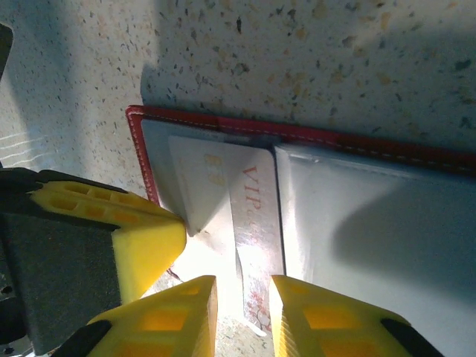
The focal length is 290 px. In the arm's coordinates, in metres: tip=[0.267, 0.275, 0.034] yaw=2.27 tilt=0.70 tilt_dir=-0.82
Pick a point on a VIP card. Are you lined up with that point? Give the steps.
VIP card: at (256, 201)
Spot straight below the gripper: (278, 255)
Gap right in the image ≈ -0.011 m
Gap up in the image ≈ 0.020 m
Image right, in the arm's axes = (cos(yaw), sin(yaw)) = (cos(2.27), sin(2.27)) = (-0.644, 0.765)
Image up, in the arm's axes = (-sin(yaw), cos(yaw)) = (-0.765, -0.644)
Move = gap right × image right + gap up × image up = -0.011 × (-0.644, 0.765) + 0.020 × (-0.765, -0.644) = (-0.008, -0.021) m
Goal = tip + move = (0.267, 0.275) + (-0.008, -0.021) = (0.259, 0.254) m
Length of the move = √((-0.008)² + (-0.021)²) = 0.022 m
Lined up (within 0.02 m)? 0.022 ≥ 0.02, so no
